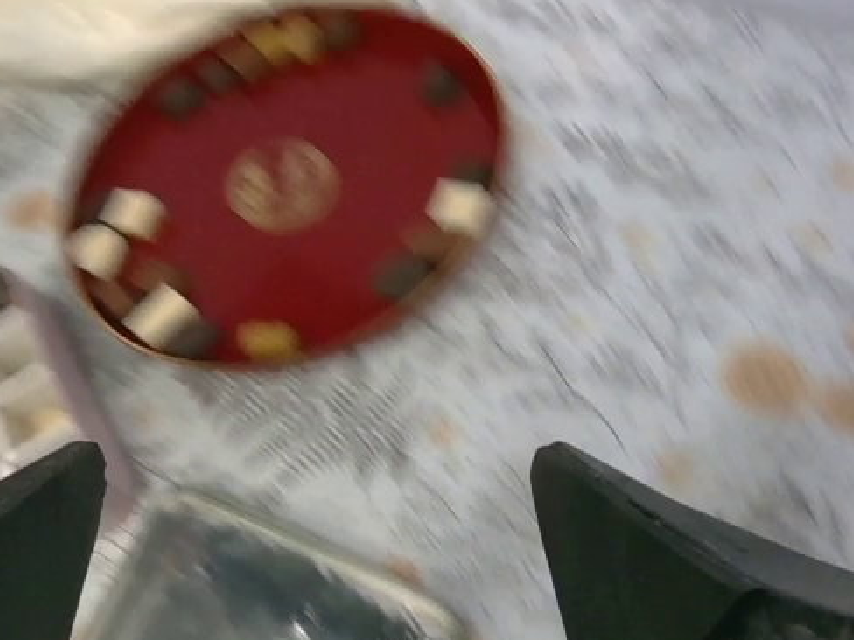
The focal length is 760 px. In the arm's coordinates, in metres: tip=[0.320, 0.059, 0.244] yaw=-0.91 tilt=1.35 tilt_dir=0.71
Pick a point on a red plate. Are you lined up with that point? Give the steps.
Red plate: at (291, 173)
Going straight down, the gripper lands at: (447, 628)
Gap right in the picture ≈ -0.081 m
Gap up in the picture ≈ 0.295 m
Picture right, in the arm's axes = (cos(yaw), sin(yaw)) = (cos(-0.91), sin(-0.91)) = (0.614, -0.790)
Picture up, in the arm's axes = (-sin(yaw), cos(yaw)) = (0.790, 0.614)
Move = gap right · picture right + gap up · picture up = -0.081 · (0.614, -0.790) + 0.295 · (0.790, 0.614) = (0.183, 0.245) m
New position = tip + move = (0.320, 0.059) + (0.183, 0.245) = (0.503, 0.304) m
Length of the move = √(0.183² + 0.245²) = 0.306 m
Lined up (within 0.02 m)? 0.306 ≥ 0.02, so no
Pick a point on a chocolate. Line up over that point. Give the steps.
Chocolate: at (405, 271)
Going straight down, the gripper lands at: (447, 628)
Gap right in the picture ≈ -0.008 m
Gap up in the picture ≈ 0.192 m
Picture right, in the arm's axes = (cos(yaw), sin(yaw)) = (cos(-0.91), sin(-0.91)) = (0.614, -0.790)
Picture up, in the arm's axes = (-sin(yaw), cos(yaw)) = (0.790, 0.614)
Move = gap right · picture right + gap up · picture up = -0.008 · (0.614, -0.790) + 0.192 · (0.790, 0.614) = (0.147, 0.124) m
New position = tip + move = (0.320, 0.059) + (0.147, 0.124) = (0.467, 0.183) m
Length of the move = √(0.147² + 0.124²) = 0.192 m
Lined up before the move (within 0.02 m)? 0.192 ≥ 0.02, so no
